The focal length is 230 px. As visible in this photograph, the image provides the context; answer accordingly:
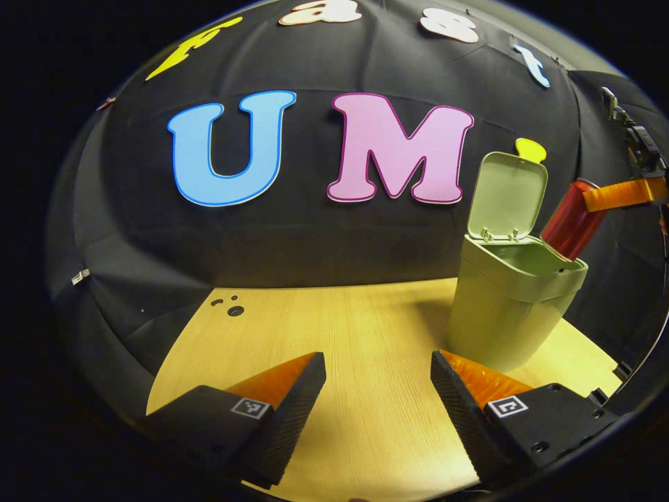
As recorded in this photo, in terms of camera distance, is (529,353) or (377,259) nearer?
(529,353)

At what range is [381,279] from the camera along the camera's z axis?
65.2 centimetres

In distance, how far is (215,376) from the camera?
362 millimetres

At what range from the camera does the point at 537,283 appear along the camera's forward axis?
20.4 cm

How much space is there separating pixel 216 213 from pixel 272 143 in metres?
0.239

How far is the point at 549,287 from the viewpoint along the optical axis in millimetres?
202

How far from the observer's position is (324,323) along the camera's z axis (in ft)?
1.770

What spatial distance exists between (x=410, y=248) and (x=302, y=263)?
30.8 cm

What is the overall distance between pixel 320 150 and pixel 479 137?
404 millimetres

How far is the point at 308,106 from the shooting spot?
0.384 meters

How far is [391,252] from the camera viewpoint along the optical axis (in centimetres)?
60.0

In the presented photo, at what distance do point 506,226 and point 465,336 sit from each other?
0.898 ft

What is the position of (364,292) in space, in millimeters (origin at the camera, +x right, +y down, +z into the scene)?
(88, 144, 664)

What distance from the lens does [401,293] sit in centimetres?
64.5

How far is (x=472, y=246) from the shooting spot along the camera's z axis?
33.7 cm

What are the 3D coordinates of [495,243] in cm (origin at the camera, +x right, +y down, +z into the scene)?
(32.0, -2.0, 36.2)

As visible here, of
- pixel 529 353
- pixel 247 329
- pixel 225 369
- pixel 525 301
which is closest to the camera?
pixel 525 301

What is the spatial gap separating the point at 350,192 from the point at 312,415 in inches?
20.71

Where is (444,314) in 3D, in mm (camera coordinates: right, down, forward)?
(295, 196, 529)

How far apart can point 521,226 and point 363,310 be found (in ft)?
1.523

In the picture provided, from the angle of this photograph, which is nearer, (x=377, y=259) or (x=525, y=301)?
(x=525, y=301)

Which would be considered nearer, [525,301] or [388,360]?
[525,301]

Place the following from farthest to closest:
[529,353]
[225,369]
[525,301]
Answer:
[225,369] > [529,353] > [525,301]
